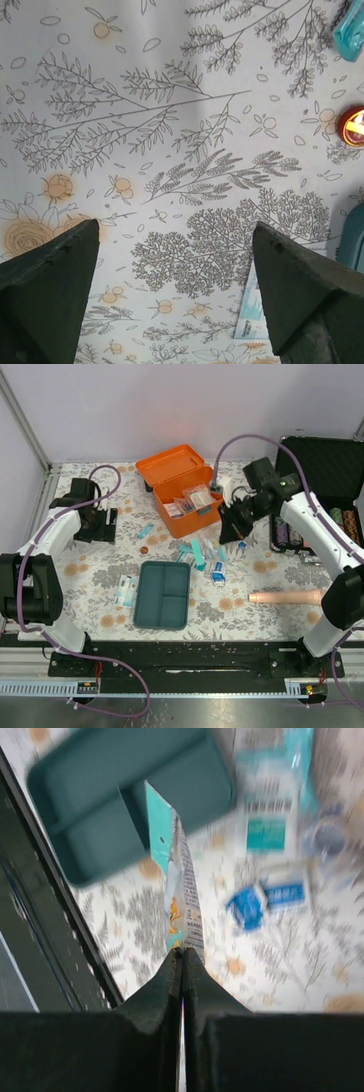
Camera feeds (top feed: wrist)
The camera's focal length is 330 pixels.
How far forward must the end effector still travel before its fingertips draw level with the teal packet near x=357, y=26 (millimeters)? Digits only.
102
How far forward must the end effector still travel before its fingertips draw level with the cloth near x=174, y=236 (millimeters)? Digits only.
48
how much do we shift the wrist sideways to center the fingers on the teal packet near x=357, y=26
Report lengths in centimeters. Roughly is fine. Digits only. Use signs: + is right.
10
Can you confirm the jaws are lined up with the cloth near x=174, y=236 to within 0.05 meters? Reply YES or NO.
NO
